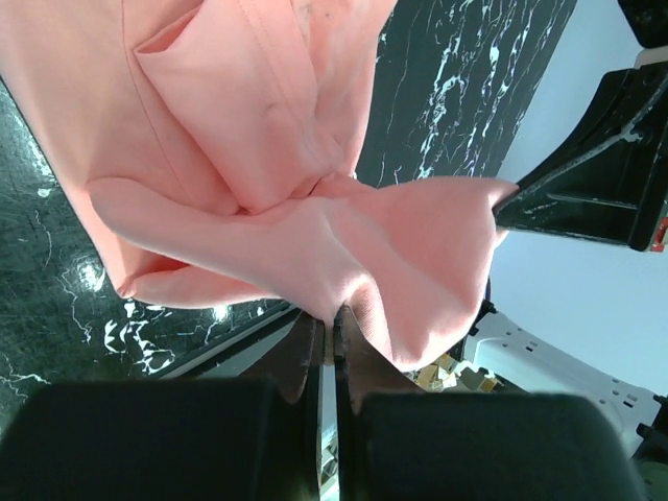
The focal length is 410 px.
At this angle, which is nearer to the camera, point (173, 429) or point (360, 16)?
point (173, 429)

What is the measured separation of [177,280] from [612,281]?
2.344ft

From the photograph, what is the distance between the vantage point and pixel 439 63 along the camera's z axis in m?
0.385

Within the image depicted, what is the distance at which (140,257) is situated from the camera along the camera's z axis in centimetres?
25.0

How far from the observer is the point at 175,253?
196 millimetres

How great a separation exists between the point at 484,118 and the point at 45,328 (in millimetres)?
517

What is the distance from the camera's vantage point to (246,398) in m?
0.043

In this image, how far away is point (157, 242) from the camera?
7.90 inches

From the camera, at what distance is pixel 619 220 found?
23.2 centimetres

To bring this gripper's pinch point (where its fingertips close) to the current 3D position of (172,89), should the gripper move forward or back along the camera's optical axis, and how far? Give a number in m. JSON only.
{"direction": "forward", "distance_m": 0.066}

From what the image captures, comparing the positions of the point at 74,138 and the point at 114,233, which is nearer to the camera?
the point at 74,138

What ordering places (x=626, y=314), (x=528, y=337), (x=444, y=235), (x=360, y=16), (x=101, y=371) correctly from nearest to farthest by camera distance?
(x=444, y=235) → (x=360, y=16) → (x=101, y=371) → (x=528, y=337) → (x=626, y=314)

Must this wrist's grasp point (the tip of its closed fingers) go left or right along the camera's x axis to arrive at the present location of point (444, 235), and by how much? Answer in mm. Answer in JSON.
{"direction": "right", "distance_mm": 64}

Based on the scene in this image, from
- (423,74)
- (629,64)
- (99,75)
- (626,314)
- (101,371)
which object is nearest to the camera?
(99,75)

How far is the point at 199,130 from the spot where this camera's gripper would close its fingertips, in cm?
14.9

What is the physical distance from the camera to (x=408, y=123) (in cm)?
40.8

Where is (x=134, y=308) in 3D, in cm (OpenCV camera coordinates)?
(-14.7, 3.9, 29.5)

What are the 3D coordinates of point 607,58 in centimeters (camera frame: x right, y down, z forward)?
(38.0, -27.3, 56.2)

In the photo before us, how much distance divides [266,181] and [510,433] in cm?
26.0

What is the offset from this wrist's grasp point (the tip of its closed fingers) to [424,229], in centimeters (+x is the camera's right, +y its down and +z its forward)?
(5.4, -3.4, 8.9)

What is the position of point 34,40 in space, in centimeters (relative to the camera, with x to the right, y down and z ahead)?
(-12.5, -8.9, 16.8)

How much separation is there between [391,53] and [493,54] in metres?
0.183

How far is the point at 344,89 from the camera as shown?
0.297m

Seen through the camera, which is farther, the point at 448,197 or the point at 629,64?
the point at 629,64

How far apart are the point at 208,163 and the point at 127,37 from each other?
0.084 metres

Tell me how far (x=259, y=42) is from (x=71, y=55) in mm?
98

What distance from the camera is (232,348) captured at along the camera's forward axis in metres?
0.421
